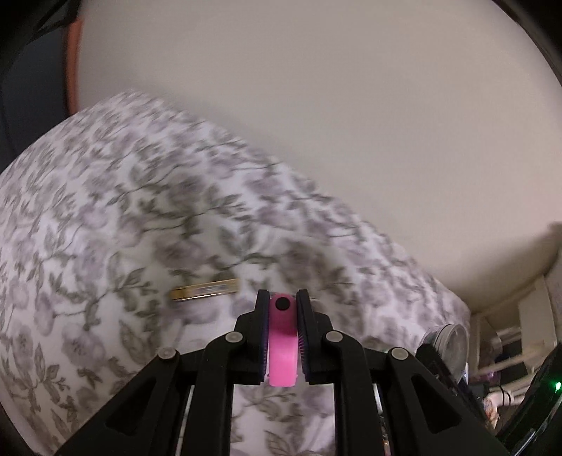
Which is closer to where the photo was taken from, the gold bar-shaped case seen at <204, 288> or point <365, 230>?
The gold bar-shaped case seen at <204, 288>
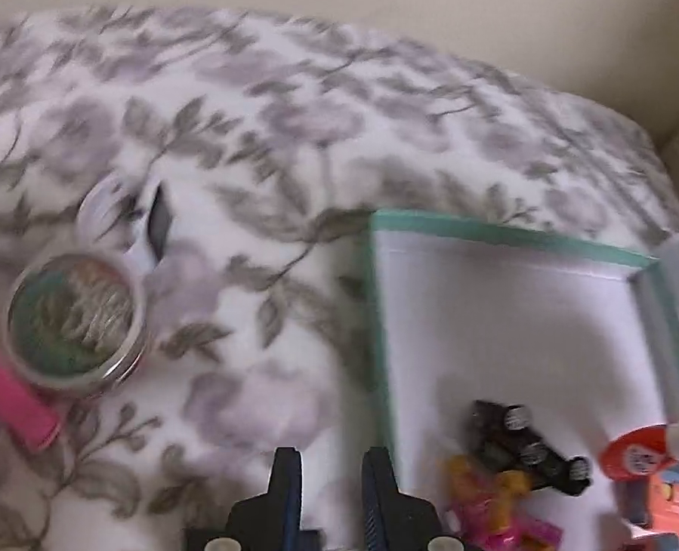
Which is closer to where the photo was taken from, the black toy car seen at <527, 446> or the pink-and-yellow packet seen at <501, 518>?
The pink-and-yellow packet
